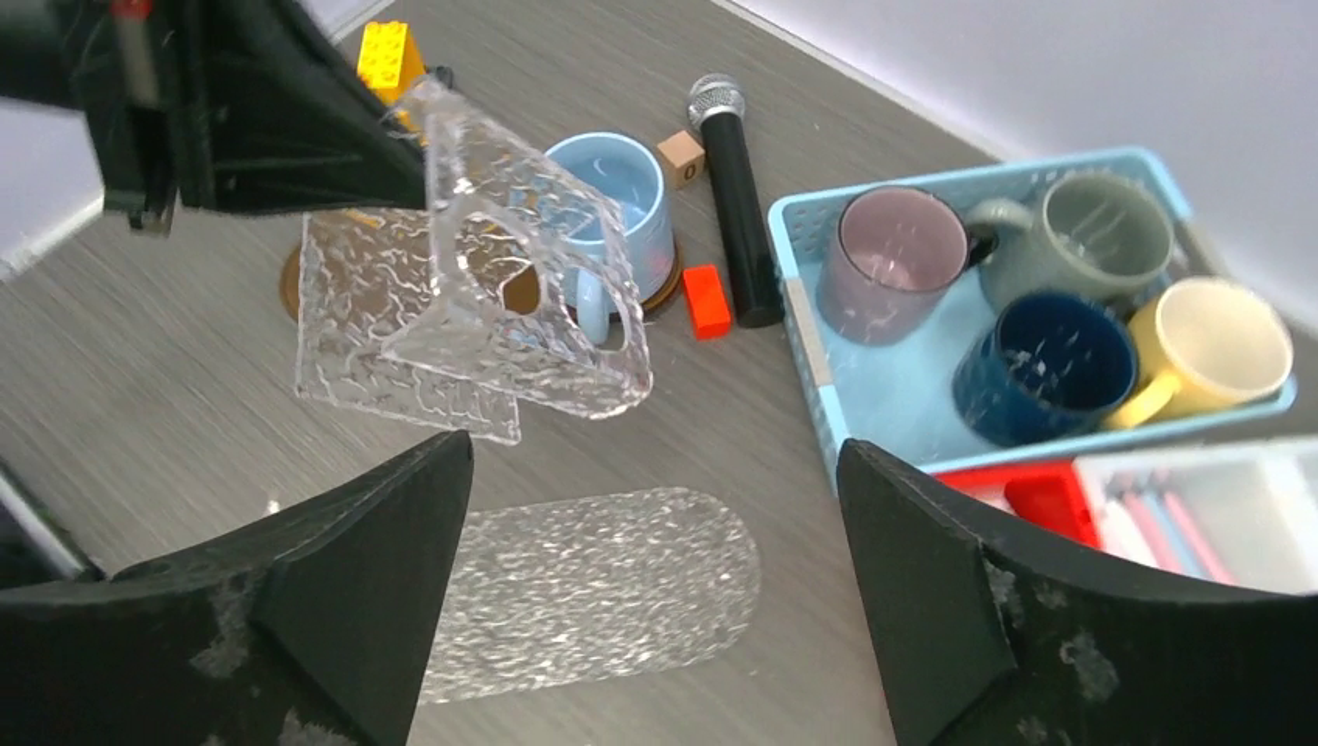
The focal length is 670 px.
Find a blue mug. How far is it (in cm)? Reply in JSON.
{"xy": [1045, 373], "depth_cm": 47.2}
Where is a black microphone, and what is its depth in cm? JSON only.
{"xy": [715, 101], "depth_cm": 55.9}
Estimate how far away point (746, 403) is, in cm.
50.0
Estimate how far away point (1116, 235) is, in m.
0.476
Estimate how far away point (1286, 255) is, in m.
0.523
